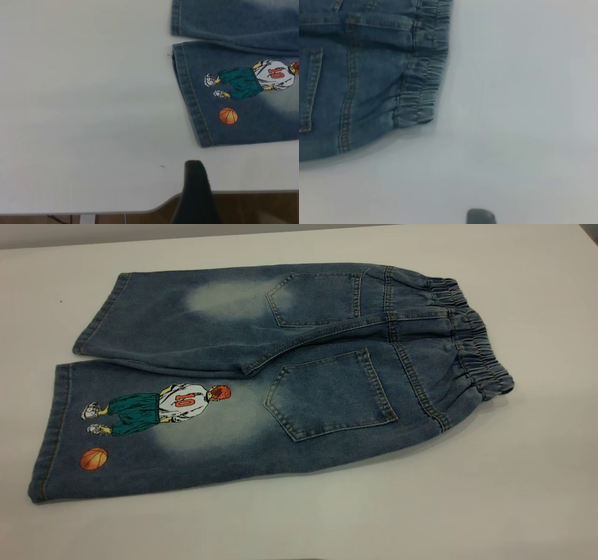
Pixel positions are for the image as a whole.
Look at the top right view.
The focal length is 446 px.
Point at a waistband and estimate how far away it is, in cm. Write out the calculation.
Location: (428, 57)
Edges: (412, 53), (445, 60)
Span in the image = √((445 − 412)² + (60 − 53)²) = 34 px
Actual span ≈ 3.9 cm
Depth = focal length × actual span ÷ span in the image = 446 × 3.9 ÷ 34 = 51.2 cm
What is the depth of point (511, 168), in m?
0.443
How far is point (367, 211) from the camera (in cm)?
41.7
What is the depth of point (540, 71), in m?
0.509
